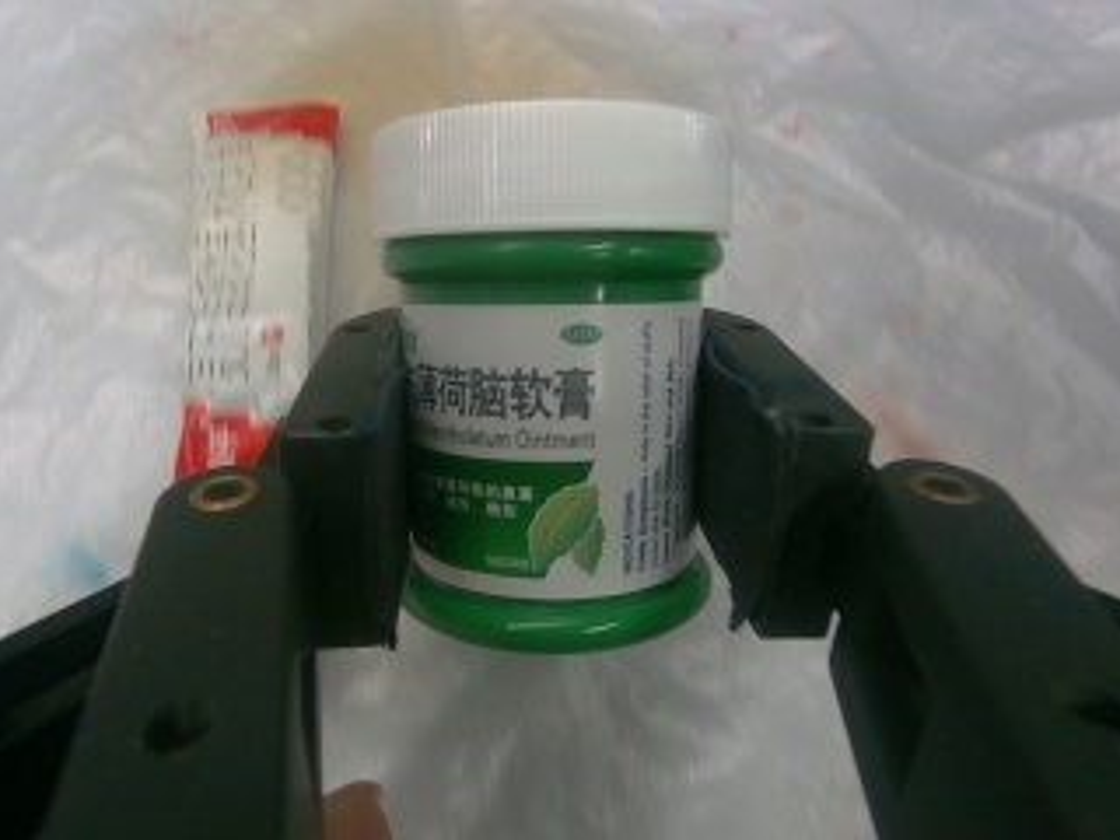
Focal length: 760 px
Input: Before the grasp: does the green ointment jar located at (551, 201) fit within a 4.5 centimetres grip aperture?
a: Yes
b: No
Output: a
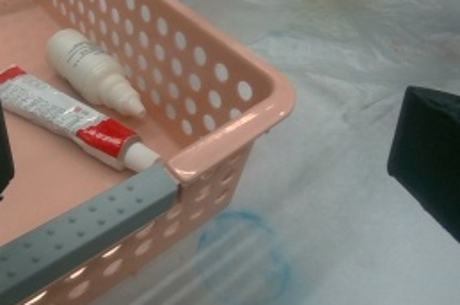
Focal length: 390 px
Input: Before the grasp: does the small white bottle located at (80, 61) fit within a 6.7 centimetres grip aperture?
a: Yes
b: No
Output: a
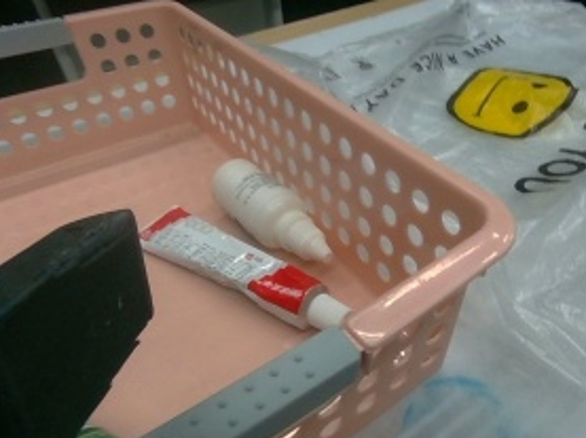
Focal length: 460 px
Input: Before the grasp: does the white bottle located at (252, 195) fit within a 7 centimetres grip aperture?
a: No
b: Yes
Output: b
